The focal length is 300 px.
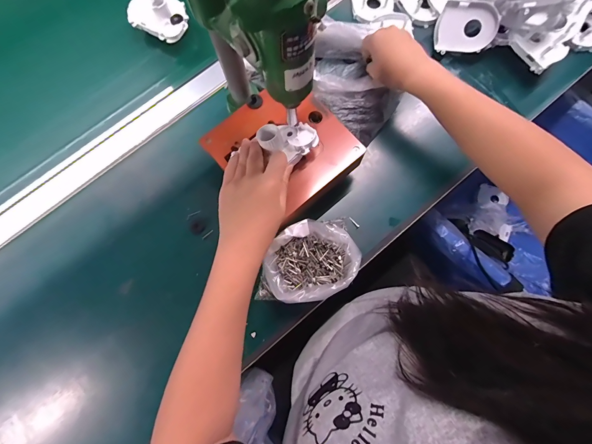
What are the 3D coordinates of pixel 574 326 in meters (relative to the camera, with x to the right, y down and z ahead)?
(0.205, 0.077, 0.219)

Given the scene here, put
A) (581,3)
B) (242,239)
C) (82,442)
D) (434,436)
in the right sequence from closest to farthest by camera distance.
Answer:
1. (434,436)
2. (242,239)
3. (82,442)
4. (581,3)

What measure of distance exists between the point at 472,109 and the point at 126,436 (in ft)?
1.94

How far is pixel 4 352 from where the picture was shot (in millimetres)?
388

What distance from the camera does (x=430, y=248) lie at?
0.60 metres

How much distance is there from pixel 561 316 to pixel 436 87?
0.896 ft

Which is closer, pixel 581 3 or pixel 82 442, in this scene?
pixel 82 442

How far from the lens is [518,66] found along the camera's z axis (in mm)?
440

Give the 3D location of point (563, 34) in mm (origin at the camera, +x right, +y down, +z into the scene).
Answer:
(382, -269, 426)

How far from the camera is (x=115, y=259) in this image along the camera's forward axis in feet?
1.36

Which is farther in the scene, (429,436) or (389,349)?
(389,349)

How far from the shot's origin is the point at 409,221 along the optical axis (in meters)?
0.41

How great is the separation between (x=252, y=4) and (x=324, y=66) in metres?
0.32

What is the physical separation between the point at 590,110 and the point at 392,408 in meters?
0.71

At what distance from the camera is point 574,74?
17.63 inches

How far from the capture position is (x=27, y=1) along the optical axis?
32.24 inches

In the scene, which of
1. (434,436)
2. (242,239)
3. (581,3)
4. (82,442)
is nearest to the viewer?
(434,436)

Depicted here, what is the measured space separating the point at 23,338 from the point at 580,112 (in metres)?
1.01

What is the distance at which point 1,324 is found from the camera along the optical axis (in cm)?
39.5

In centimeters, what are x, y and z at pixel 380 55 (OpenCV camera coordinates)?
(11.0, -21.7, 38.7)

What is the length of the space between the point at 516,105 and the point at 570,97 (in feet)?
0.90

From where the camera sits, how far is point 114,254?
1.364ft

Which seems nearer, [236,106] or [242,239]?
[242,239]
